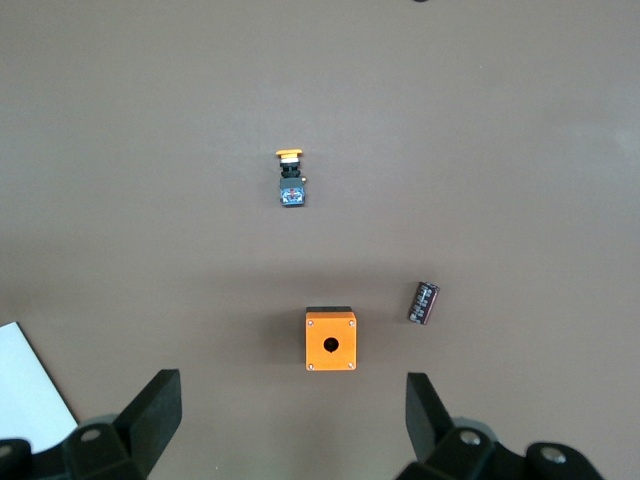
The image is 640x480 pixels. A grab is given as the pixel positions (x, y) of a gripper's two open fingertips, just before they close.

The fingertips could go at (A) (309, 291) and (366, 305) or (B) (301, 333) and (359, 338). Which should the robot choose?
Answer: B

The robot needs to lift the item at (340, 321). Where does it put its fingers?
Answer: [[300, 337], [360, 336]]

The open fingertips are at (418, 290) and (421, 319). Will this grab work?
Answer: No

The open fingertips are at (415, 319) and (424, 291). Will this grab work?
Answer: No

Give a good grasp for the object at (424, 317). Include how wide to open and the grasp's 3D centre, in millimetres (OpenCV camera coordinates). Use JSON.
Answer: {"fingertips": [[404, 292], [439, 307]], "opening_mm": 62, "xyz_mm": [156, 92, 608]}

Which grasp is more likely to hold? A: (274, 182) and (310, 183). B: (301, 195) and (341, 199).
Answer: A

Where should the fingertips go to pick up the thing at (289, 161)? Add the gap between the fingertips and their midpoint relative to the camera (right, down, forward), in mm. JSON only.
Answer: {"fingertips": [[273, 179], [309, 176]], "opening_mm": 54, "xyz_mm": [-46, -95, 578]}

